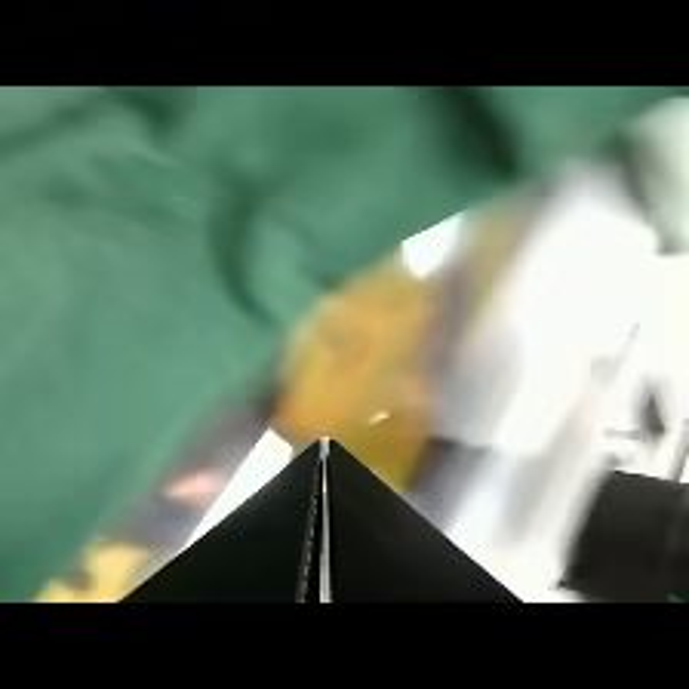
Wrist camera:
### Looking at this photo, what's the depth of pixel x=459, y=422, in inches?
17.6 in or so.

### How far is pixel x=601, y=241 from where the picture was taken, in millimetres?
It's about 551 mm away.

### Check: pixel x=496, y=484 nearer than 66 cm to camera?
yes

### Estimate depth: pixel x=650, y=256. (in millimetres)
Depth: 623 mm.

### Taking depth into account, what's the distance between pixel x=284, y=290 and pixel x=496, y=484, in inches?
Estimated: 9.6 in.

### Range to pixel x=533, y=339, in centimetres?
Maybe 49.8 cm.

